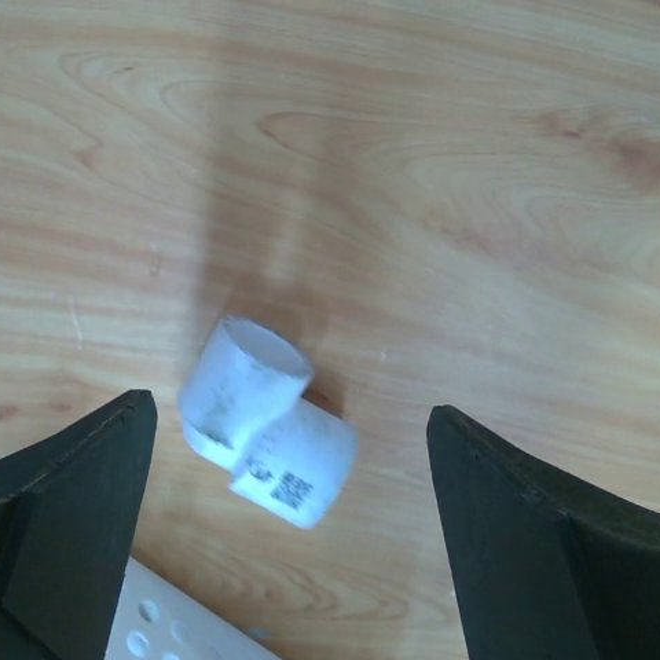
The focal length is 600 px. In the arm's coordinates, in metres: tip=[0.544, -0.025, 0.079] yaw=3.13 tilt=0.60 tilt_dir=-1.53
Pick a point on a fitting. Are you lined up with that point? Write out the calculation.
Fitting: pixel (267, 421)
Spot straight below the gripper: (294, 374)
Offset right in the image ~ -0.007 m
Offset up in the image ~ -0.013 m
Image right, in the arm's axes = (cos(yaw), sin(yaw)) = (cos(3.13), sin(3.13)) = (-1.000, 0.012)
Image up, in the arm's axes = (-sin(yaw), cos(yaw)) = (-0.012, -1.000)
Move = offset right * image right + offset up * image up = -0.007 * (-1.000, 0.012) + (-0.013) * (-0.012, -1.000) = (0.007, 0.013) m
Target = tip + move = (0.544, -0.025) + (0.007, 0.013) = (0.551, -0.012) m
Distance to move = sqrt(0.007**2 + 0.013**2) = 0.015 m
Lined up (within 0.02 m)? 0.015 < 0.02, so yes
